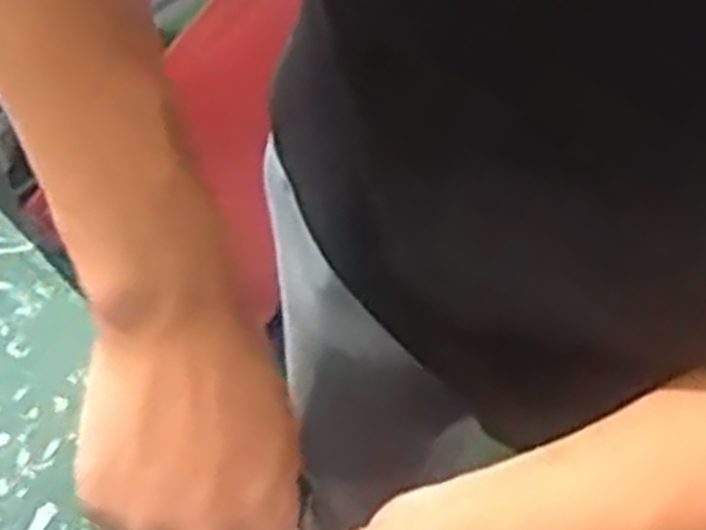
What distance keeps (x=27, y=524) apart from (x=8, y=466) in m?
0.034

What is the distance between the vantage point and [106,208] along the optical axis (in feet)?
1.100

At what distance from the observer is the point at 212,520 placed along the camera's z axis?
34.3 cm

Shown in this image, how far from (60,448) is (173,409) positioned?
188 millimetres

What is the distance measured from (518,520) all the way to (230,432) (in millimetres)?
99

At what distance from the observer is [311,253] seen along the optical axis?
1.764 ft

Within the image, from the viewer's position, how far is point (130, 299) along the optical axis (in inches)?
13.46

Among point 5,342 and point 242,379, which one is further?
point 5,342

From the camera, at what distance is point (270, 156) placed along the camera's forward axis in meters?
0.555

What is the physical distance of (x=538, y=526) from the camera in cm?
33.0

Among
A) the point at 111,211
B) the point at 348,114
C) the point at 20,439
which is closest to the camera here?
the point at 111,211

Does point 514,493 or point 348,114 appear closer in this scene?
point 514,493

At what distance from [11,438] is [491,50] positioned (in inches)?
12.26

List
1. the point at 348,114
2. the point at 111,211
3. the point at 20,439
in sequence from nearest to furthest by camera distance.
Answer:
the point at 111,211, the point at 348,114, the point at 20,439

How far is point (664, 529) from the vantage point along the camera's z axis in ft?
1.018

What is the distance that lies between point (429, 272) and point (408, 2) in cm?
12.0

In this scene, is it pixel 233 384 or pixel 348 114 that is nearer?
pixel 233 384

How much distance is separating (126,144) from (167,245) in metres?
0.037

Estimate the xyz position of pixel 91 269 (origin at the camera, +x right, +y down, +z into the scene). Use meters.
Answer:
(-0.088, 0.001, 0.340)

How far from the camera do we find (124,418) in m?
0.345

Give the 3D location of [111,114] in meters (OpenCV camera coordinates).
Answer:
(-0.079, -0.049, 0.331)

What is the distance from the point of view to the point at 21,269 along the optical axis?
0.563 metres

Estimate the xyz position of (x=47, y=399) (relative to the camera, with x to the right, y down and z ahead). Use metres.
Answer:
(-0.159, 0.070, 0.522)
